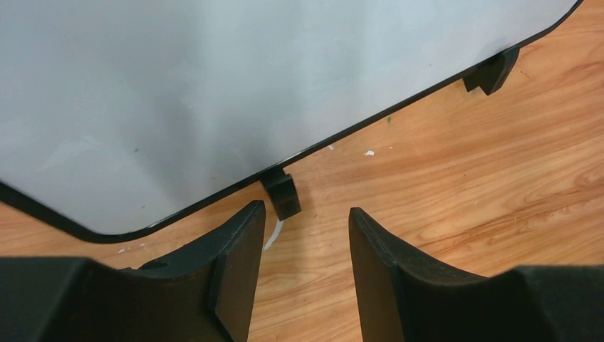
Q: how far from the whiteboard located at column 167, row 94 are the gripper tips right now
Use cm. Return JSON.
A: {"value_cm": 8}
